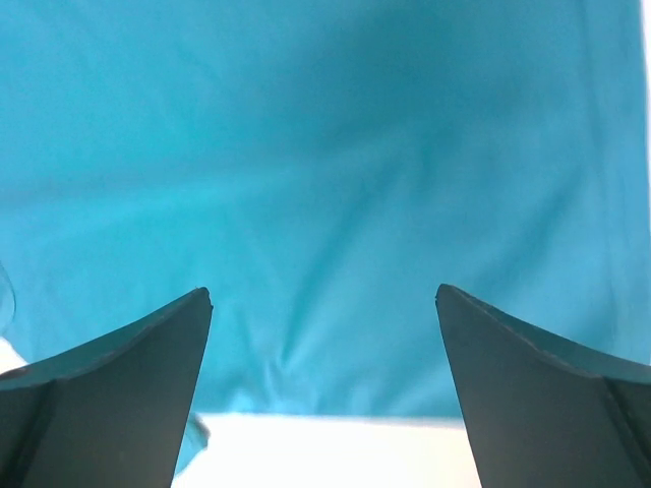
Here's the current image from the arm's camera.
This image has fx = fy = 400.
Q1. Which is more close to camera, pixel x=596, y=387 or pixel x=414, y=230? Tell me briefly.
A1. Between pixel x=596, y=387 and pixel x=414, y=230, the one closer to the camera is pixel x=596, y=387.

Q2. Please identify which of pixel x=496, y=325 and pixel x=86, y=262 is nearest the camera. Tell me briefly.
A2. Depth-wise, of pixel x=496, y=325 and pixel x=86, y=262, the nearer is pixel x=496, y=325.

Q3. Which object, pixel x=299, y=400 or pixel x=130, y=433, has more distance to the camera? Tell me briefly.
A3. Between pixel x=299, y=400 and pixel x=130, y=433, the object deeper in the scene is pixel x=299, y=400.

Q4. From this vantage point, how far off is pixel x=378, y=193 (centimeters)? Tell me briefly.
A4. Along the camera's viewing axis, pixel x=378, y=193 is 21.6 cm out.

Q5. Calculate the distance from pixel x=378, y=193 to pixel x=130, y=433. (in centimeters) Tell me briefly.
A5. Straight-line distance, pixel x=378, y=193 to pixel x=130, y=433: 16.4 cm.

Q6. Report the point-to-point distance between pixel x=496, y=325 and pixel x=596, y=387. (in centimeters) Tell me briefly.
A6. Going straight from pixel x=496, y=325 to pixel x=596, y=387 covers 3.8 cm.

